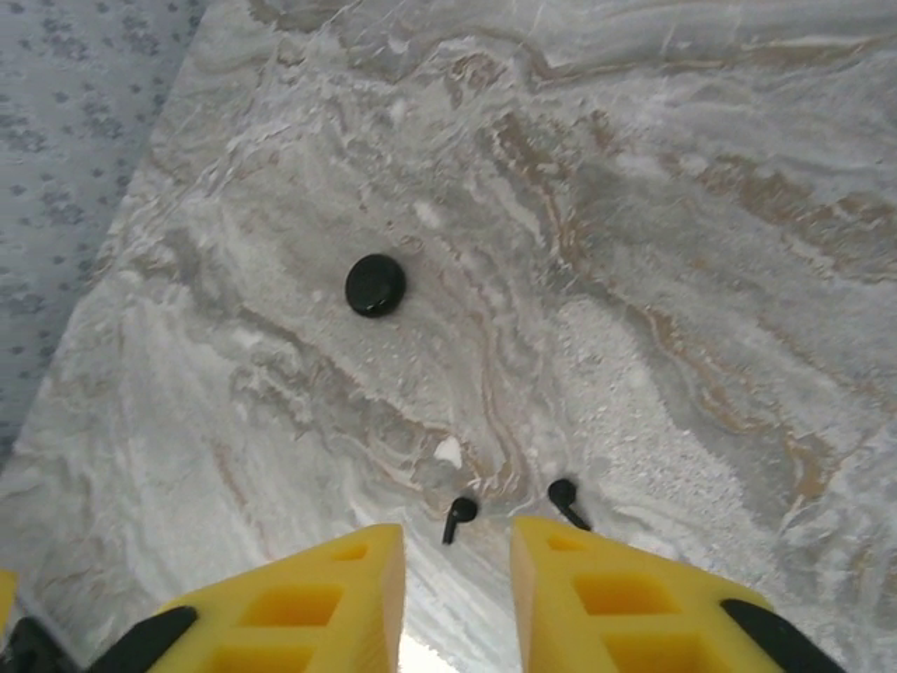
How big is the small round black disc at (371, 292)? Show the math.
Actual size ≈ 4.6 cm
Opposite edges: (361, 314), (389, 258)
Size in pixels = √((389 - 361)² + (314 - 258)²) = 63 px
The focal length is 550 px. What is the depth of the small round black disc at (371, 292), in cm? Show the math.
Distance = focal length × actual size / size in pixels = 550 × 4.6 / 63 = 40.2 cm
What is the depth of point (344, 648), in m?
0.056
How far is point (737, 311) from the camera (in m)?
0.296
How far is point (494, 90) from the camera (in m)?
0.415
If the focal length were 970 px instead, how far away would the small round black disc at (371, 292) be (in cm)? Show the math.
Distance = focal length × actual size / size in pixels = 970 × 4.6 / 63 = 70.8 cm
